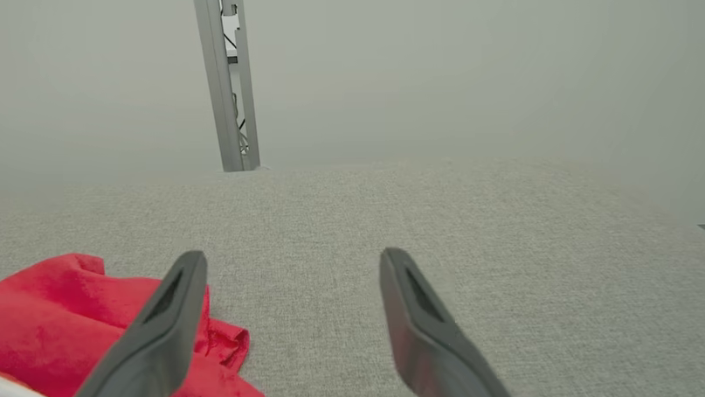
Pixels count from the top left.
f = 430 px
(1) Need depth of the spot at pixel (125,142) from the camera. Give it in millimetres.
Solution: Estimated at 693 millimetres.
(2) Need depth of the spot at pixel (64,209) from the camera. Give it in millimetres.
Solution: It's 359 millimetres away.
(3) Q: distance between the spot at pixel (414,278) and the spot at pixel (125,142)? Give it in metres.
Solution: It's about 0.729 metres.
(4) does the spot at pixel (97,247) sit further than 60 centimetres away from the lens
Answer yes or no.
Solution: No.
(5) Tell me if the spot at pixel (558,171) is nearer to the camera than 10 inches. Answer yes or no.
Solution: No.
